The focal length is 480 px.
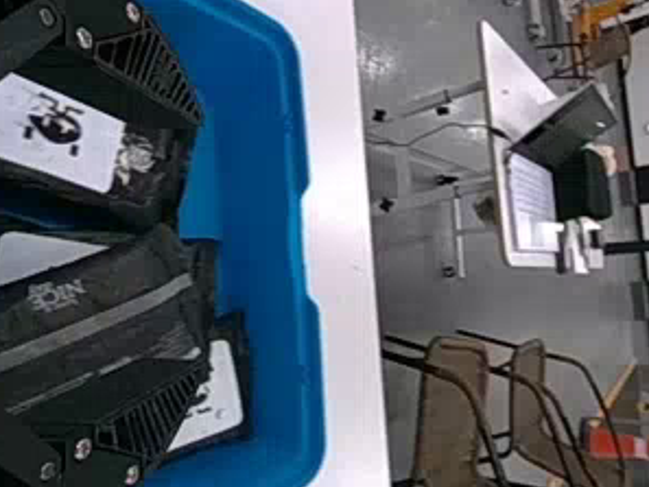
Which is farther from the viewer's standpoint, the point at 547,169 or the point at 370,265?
the point at 547,169

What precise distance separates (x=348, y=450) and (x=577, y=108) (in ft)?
3.14

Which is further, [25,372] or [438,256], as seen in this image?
[438,256]

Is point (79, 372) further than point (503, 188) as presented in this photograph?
No

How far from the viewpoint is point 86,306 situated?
9.87 inches

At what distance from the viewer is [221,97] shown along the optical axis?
1.230ft

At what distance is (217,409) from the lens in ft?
1.00

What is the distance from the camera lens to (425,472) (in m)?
1.22

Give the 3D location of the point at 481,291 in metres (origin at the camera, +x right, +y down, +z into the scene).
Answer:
(0.902, 0.275, 2.643)

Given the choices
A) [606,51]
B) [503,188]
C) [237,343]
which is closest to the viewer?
[237,343]

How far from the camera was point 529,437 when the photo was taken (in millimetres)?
1793

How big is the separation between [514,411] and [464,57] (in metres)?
2.09

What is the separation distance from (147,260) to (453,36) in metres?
2.88

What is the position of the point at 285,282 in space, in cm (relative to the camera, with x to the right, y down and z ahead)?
(-2.6, 2.7, 33.6)

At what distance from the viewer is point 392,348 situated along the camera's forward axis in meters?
1.88

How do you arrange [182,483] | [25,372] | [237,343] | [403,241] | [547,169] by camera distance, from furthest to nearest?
[403,241] > [547,169] > [237,343] > [182,483] > [25,372]

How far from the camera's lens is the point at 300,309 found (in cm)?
33.3

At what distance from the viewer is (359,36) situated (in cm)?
194.4

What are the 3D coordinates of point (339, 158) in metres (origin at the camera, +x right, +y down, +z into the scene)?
(0.018, -0.091, 0.507)

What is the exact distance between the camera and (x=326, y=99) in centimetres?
50.1

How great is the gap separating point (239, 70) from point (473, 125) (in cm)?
259.2

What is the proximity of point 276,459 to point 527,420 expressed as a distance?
5.839ft

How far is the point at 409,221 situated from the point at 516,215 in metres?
1.01
